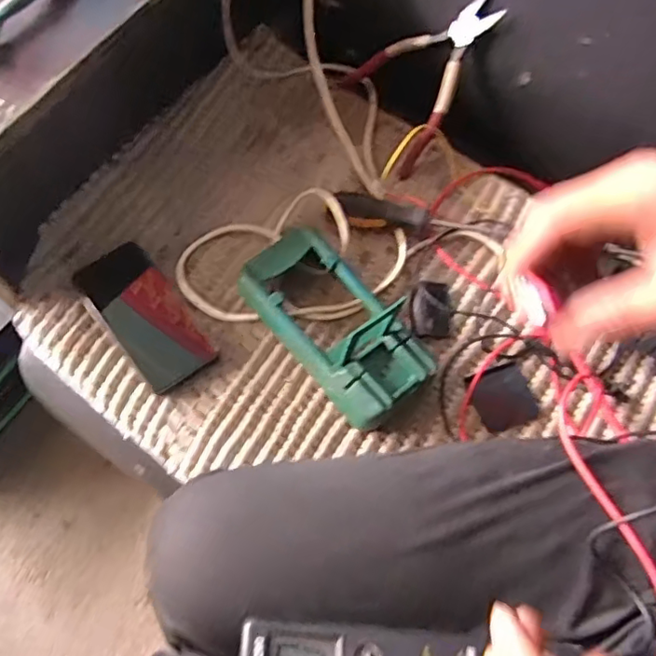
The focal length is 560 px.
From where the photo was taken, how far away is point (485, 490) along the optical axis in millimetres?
357

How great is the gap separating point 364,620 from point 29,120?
456 millimetres

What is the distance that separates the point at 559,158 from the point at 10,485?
2.909 ft

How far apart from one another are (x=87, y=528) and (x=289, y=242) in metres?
0.578

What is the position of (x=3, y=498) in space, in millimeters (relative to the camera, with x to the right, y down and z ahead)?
(-513, 270, 806)

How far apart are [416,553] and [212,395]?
268mm

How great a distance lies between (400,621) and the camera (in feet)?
1.053

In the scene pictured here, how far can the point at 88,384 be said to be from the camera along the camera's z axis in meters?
0.534

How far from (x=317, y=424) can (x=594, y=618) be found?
0.905ft

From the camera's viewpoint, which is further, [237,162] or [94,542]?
[94,542]

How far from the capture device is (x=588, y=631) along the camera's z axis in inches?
12.79

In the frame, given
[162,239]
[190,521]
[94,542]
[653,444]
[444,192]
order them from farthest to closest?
[94,542], [444,192], [162,239], [653,444], [190,521]

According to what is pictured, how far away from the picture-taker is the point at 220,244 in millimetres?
610

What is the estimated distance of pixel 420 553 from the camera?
331 millimetres

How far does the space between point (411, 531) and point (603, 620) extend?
0.382ft

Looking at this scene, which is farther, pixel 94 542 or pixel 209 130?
pixel 94 542

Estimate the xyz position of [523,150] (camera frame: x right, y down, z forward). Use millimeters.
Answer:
(217, -198, 683)

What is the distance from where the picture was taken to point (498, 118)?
657 mm

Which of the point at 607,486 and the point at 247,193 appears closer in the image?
the point at 607,486

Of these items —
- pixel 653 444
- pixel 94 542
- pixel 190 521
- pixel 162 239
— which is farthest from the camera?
pixel 94 542

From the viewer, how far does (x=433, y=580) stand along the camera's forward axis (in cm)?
32.9

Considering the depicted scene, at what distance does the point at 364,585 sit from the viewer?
1.059 feet

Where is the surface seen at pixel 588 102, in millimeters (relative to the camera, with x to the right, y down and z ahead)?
(261, -228, 628)
